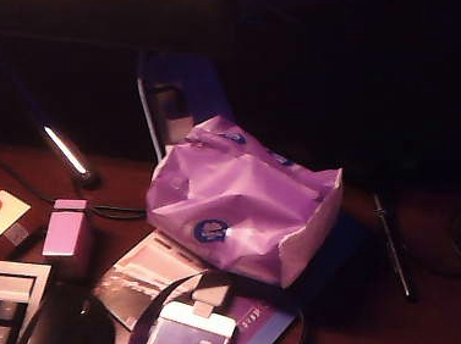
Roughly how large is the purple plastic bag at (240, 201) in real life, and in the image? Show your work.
Actual size ≈ 14.2 cm
Endpoints: (159, 166), (324, 238)
Size in pixels = √((324 - 159)² + (238 - 166)²) = 180 px
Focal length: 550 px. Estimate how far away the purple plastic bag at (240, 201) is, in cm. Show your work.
Distance from the camera = focal length · actual size / size in pixels = 550 · 14.2 / 180 = 43.4 cm
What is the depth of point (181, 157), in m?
0.444
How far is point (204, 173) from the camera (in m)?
0.435
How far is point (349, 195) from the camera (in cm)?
54.1
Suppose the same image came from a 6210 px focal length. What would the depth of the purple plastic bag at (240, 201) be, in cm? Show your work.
Distance from the camera = focal length · actual size / size in pixels = 6210 · 14.2 / 180 = 489.9 cm
